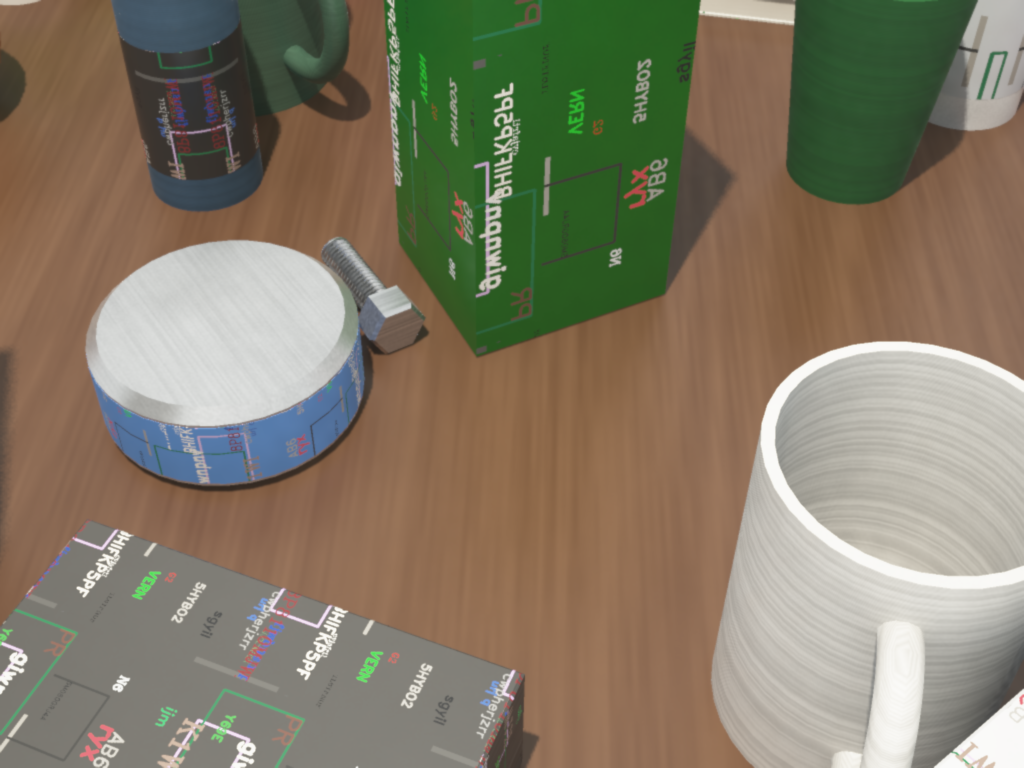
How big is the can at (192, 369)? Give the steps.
Physical size ≈ 8.1 cm
Edge pixels: (95, 390), (359, 335)
Size in the image = √((359 − 95)² + (390 − 335)²) = 270 px
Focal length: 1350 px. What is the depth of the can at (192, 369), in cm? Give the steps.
Distance from the camera = focal length × physical size ÷ size in the image = 1350 × 8.1 ÷ 270 = 40.5 cm
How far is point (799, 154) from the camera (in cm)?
52.1
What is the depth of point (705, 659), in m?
0.377
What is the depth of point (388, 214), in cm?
51.6
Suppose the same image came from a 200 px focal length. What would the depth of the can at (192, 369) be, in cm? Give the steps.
Distance from the camera = focal length × physical size ÷ size in the image = 200 × 8.1 ÷ 270 = 6.0 cm
